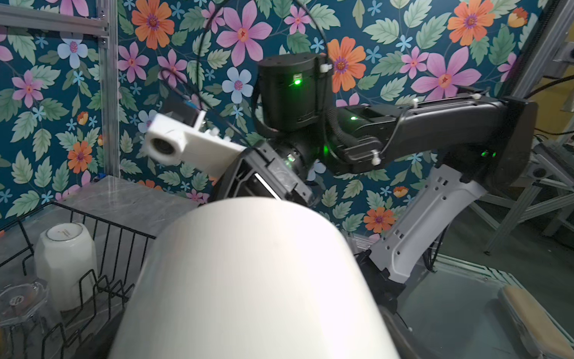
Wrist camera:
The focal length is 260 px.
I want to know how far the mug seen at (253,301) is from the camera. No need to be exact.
Approx. 6 cm.
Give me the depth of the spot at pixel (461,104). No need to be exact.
Approx. 36 cm.
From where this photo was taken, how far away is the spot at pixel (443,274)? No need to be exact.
Approx. 79 cm.
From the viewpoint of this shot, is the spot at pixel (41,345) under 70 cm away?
Yes.
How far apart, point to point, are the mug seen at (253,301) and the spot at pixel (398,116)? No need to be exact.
Approx. 31 cm.
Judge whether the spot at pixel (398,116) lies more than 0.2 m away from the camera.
Yes.
